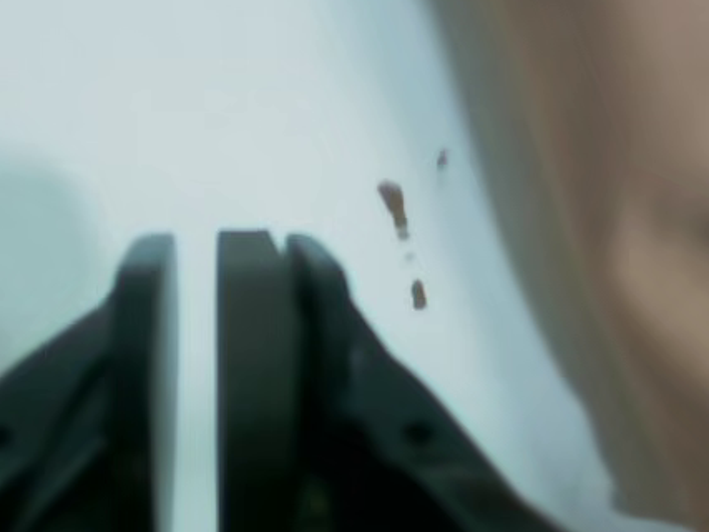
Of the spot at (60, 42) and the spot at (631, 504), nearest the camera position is the spot at (60, 42).
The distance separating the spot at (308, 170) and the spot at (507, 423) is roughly 6.0 cm.
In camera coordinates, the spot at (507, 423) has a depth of 17.1 cm.
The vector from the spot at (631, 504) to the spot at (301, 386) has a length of 11.8 cm.
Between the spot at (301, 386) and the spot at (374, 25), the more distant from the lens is the spot at (374, 25).
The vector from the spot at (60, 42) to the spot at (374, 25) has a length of 5.3 cm.
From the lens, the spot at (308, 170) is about 15.5 cm away.
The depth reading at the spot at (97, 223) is 15.3 cm.
